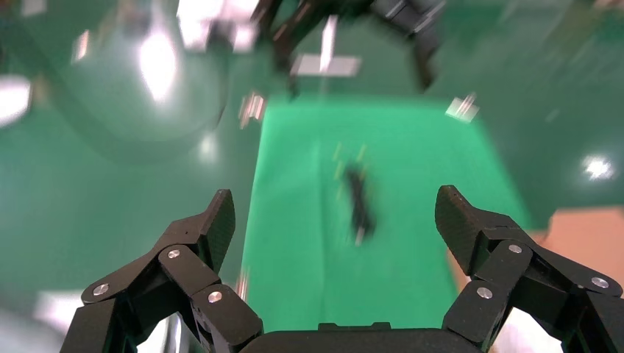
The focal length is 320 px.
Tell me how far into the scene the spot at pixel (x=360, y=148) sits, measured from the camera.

about 74.2 cm

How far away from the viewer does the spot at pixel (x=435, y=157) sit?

about 74.8 cm

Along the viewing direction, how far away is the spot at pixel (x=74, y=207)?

about 59.6 cm

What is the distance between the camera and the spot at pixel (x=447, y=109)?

about 87.2 cm

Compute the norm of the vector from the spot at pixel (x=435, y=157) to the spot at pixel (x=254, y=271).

about 48.3 cm

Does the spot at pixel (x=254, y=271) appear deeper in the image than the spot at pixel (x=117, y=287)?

yes

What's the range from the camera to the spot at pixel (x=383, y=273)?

about 55.6 cm

